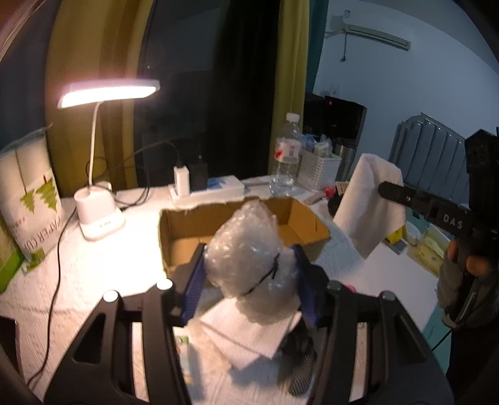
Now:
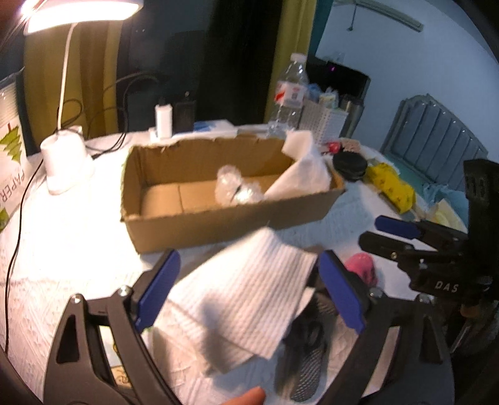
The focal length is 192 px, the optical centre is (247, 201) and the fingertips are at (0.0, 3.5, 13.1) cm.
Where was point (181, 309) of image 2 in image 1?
[211, 327]
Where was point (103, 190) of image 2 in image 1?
[135, 241]
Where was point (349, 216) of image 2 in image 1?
[339, 255]
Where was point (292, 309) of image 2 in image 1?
[286, 325]
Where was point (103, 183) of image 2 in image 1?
[134, 235]
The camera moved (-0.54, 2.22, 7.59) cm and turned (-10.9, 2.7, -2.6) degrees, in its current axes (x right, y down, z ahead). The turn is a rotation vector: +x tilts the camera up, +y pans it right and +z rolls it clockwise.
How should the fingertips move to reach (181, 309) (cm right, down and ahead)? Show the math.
Same point in image 1: (211, 327)
Lens distortion: too large to triangulate
Estimated depth ≈ 11.8 cm
Right of the camera ≈ -4.8 cm
Down from the camera ≈ 7.9 cm
From the fingertips = (right, down, depth) - fingertips = (-4.8, 7.9, 11.8) - (0.0, 3.5, 13.1) = (-4.8, 4.4, -1.3) cm
Between the fingers? no
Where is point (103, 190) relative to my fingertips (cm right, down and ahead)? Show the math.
Same point in image 1: (135, 241)
Lens distortion: too large to triangulate
Estimated depth ≈ 22.8 cm
Right of the camera ≈ -21.7 cm
Down from the camera ≈ -1.7 cm
From the fingertips = (right, down, depth) - fingertips = (-21.7, -1.7, 22.8) - (0.0, 3.5, 13.1) = (-21.7, -5.2, 9.7) cm
Between the fingers? no
